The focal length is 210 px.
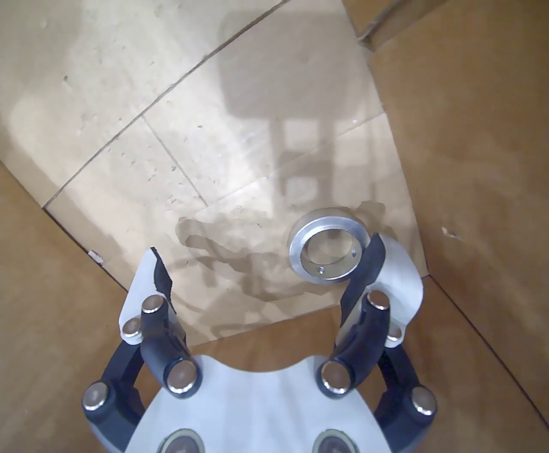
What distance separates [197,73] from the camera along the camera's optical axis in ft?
0.331

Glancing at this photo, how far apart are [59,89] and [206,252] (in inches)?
5.13

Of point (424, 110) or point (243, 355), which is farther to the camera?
point (243, 355)

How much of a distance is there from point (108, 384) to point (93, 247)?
0.132 meters

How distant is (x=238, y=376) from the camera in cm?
5.9

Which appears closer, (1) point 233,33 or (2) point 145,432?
(2) point 145,432

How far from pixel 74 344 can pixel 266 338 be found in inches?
5.25

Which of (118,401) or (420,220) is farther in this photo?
(420,220)

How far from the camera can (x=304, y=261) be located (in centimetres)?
14.0

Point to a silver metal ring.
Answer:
[328, 251]

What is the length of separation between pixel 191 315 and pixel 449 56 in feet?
0.710

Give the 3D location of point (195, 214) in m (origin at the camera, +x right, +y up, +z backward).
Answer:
(-0.051, 0.007, -0.138)

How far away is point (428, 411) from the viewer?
5.8cm

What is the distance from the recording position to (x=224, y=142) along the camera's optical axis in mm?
116

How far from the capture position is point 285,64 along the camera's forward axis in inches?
3.82

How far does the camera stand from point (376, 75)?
0.093 meters

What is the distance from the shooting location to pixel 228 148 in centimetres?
11.7

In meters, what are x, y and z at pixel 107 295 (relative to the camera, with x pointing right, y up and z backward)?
(-0.130, -0.055, -0.160)
